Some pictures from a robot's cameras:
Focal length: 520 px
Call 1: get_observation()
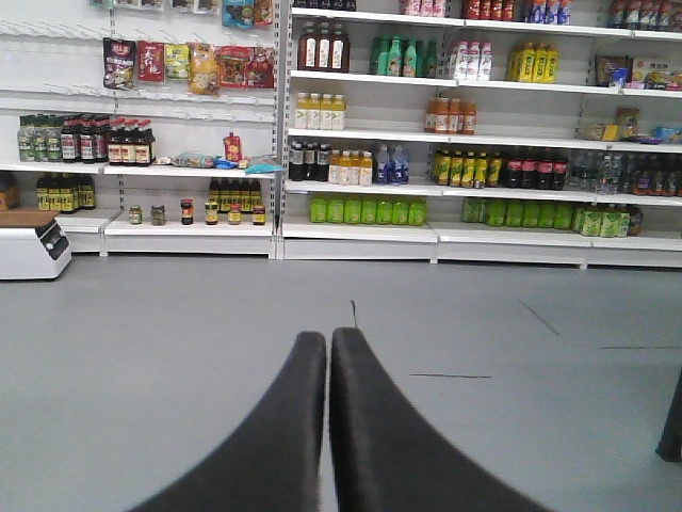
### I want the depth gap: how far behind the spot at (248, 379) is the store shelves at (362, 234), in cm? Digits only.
116

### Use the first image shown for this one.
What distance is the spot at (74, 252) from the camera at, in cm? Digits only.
278

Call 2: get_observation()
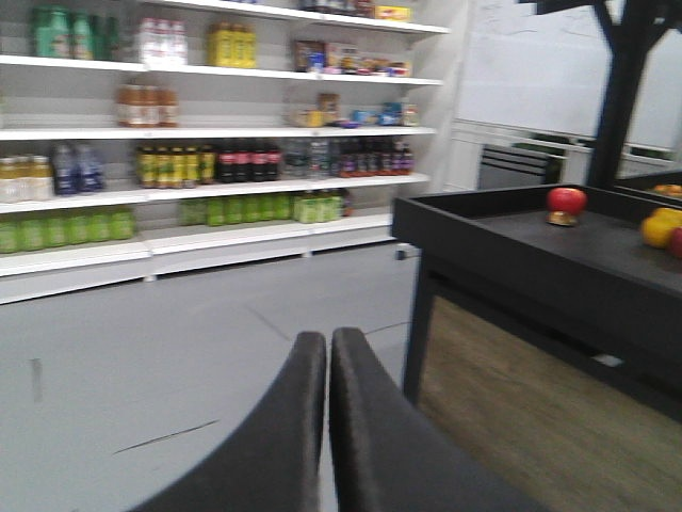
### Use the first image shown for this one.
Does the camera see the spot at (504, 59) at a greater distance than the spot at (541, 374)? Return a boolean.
true

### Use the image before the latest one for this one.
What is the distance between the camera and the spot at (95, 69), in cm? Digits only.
287

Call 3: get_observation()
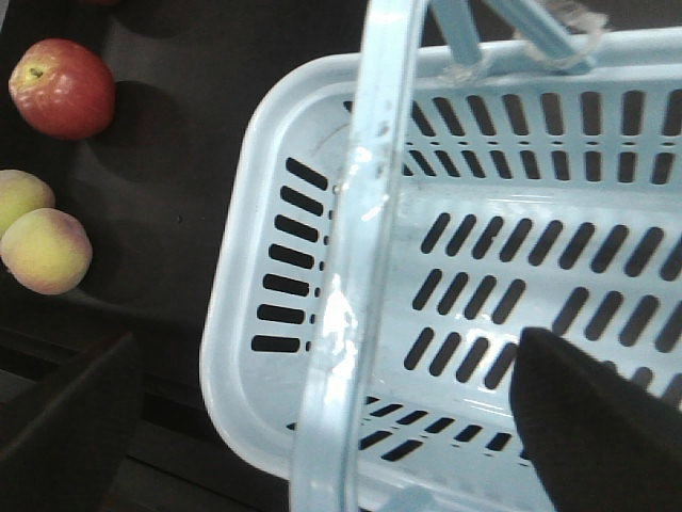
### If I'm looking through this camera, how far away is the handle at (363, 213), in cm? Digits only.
12

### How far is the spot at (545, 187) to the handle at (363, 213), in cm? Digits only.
25

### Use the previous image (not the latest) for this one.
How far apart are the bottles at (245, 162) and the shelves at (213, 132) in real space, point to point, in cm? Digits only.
27

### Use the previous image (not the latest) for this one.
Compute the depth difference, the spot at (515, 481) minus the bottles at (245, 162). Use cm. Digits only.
-172

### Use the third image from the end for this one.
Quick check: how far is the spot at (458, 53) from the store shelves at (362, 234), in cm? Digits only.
108

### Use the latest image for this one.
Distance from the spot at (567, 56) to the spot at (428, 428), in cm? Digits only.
20

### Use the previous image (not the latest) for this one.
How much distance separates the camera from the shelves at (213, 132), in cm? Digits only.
266

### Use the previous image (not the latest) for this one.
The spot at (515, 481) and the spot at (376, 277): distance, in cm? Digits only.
168

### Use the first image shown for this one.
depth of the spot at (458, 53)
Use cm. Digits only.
279

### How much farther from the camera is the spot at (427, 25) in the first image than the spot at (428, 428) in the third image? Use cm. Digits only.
246

